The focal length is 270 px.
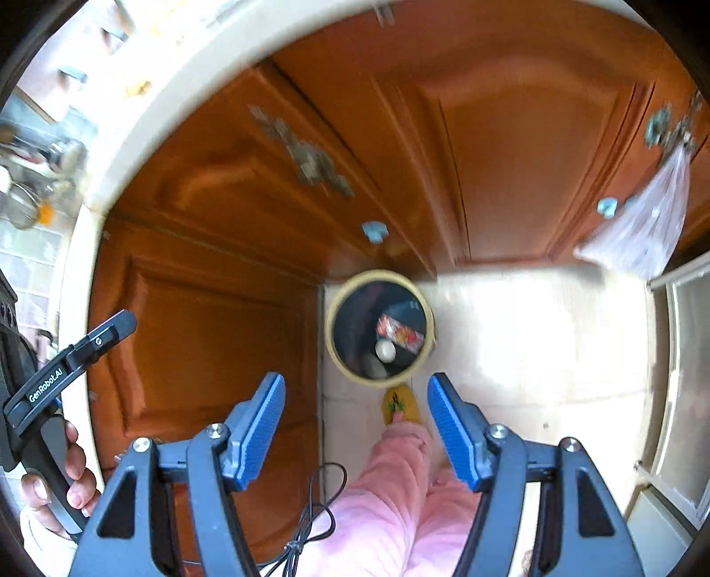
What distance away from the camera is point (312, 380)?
77.7 cm

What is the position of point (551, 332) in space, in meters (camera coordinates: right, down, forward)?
(0.508, 0.072, 0.575)

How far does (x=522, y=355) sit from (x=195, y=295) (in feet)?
2.49

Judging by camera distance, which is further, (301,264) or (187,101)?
(301,264)

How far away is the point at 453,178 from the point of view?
0.901 feet

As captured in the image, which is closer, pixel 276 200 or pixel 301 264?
pixel 276 200

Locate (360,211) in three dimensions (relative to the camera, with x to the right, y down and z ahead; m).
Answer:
(0.006, -0.119, 0.333)

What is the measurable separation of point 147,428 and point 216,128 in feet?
1.43

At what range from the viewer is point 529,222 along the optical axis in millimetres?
353

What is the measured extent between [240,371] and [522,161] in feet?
1.97

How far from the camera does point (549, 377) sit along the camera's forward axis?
1.845 feet

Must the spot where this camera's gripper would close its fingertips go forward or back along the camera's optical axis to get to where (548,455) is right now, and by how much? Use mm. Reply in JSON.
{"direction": "back", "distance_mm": 66}

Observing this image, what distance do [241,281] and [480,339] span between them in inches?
23.54

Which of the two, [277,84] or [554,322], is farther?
[554,322]

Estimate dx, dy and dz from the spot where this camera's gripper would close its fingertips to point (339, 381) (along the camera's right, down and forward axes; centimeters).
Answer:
(-5.3, 19.6, 67.8)

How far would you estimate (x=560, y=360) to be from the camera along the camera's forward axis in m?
0.56

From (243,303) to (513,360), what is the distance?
66.8 cm

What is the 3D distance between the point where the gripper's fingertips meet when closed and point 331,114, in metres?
0.20

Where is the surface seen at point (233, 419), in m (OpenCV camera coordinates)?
(-0.043, 0.040, 0.083)

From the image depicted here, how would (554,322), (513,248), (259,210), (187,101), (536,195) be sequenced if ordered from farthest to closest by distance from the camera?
(554,322) → (513,248) → (259,210) → (536,195) → (187,101)

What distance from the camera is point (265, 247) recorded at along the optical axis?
49.7 centimetres

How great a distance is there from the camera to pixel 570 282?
560mm

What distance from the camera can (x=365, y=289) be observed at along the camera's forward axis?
62.0 cm

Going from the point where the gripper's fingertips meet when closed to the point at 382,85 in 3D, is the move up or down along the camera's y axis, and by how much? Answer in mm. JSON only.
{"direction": "up", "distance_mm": 196}

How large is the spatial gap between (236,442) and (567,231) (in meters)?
0.51

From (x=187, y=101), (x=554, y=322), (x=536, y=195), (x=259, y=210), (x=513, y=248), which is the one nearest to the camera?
(x=187, y=101)

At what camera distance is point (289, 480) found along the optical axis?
0.61 metres
